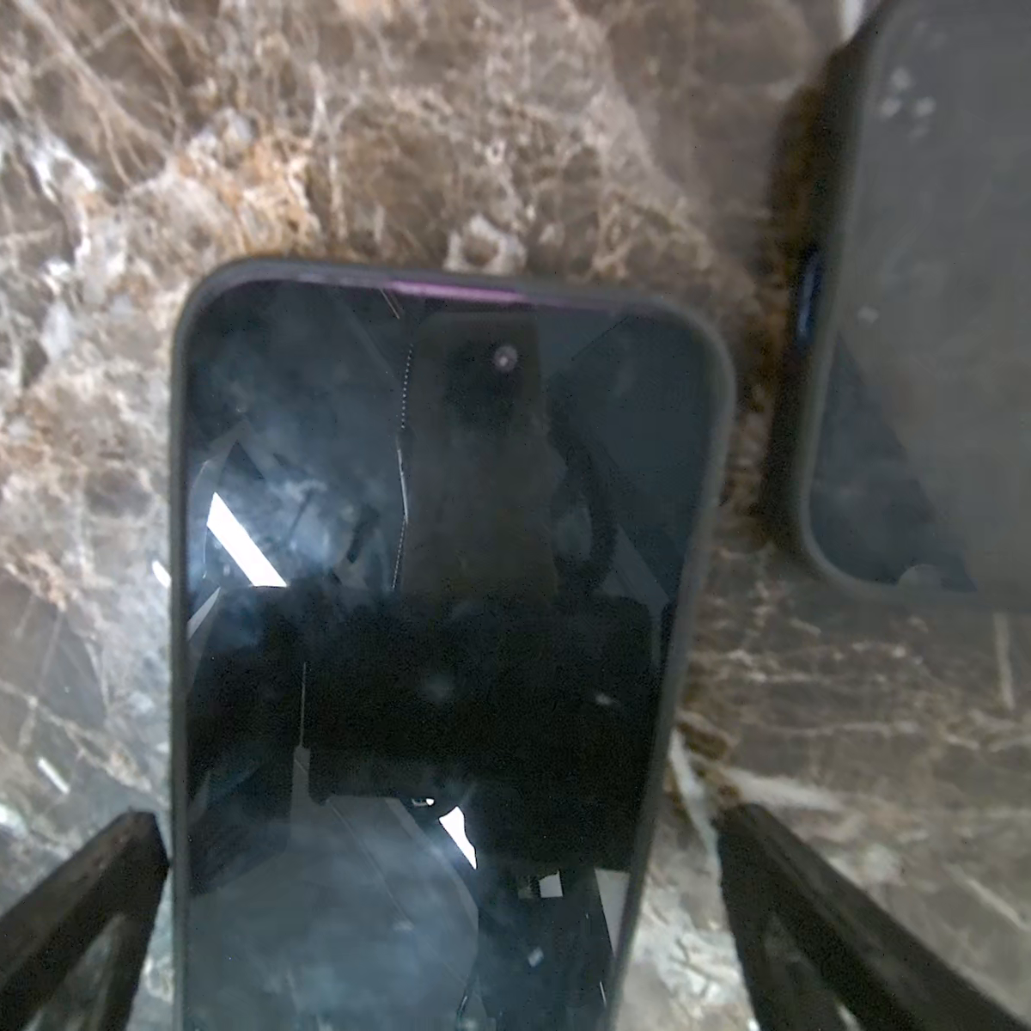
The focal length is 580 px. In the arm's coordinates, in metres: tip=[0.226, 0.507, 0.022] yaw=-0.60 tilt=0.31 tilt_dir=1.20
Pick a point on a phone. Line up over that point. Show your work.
Phone: at (438, 678)
Going straight down, the gripper lands at: (435, 840)
Offset right in the image: about 0.001 m
Offset up in the image: about 0.029 m
Image right, in the arm's axes = (cos(yaw), sin(yaw)) = (cos(-0.60), sin(-0.60)) = (0.825, -0.565)
Image up, in the arm's axes = (-sin(yaw), cos(yaw)) = (0.565, 0.825)
Move = offset right * image right + offset up * image up = 0.001 * (0.825, -0.565) + 0.029 * (0.565, 0.825) = (0.017, 0.023) m
Target = tip + move = (0.226, 0.507) + (0.017, 0.023) = (0.243, 0.530) m
Length of the move = sqrt(0.017^2 + 0.023^2) = 0.029 m
Lined up before the move (within 0.02 m)? 0.029 >= 0.02, so no
